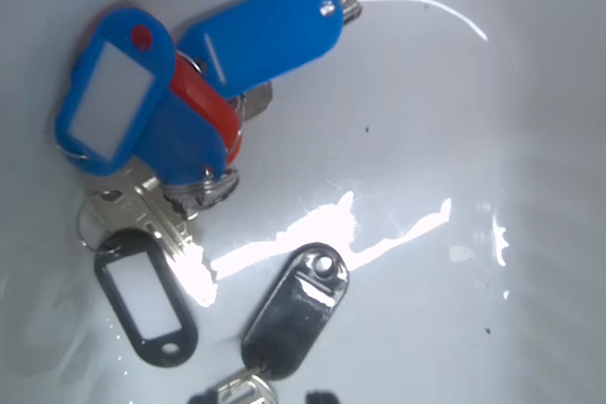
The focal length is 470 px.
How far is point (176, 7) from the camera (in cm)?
13.1
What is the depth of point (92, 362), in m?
0.147
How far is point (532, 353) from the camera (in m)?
0.159
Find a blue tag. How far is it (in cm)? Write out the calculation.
Location: (279, 30)
Edges: (202, 66), (340, 1)
Span in pixels = √((340 − 202)² + (66 − 1)²) = 153 px
Actual span ≈ 4.1 cm
Distance = focal length × actual span / span in pixels = 470 × 4.1 / 153 = 12.6 cm
